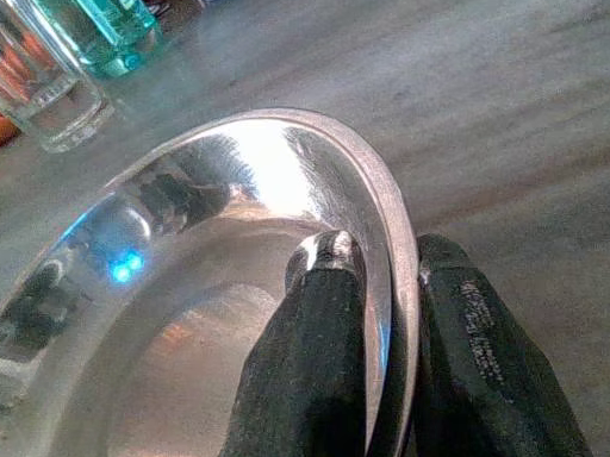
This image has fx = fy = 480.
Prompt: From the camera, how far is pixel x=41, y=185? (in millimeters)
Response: Pixel x=41, y=185 sits 332 mm from the camera.

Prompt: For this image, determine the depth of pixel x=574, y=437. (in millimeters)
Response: Along the camera's viewing axis, pixel x=574, y=437 is 58 mm out.

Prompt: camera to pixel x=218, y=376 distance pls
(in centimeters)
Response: In this image, the depth of pixel x=218, y=376 is roughly 14 cm.

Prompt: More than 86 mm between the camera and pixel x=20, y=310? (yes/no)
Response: yes

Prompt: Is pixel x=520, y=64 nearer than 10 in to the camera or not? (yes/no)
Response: yes

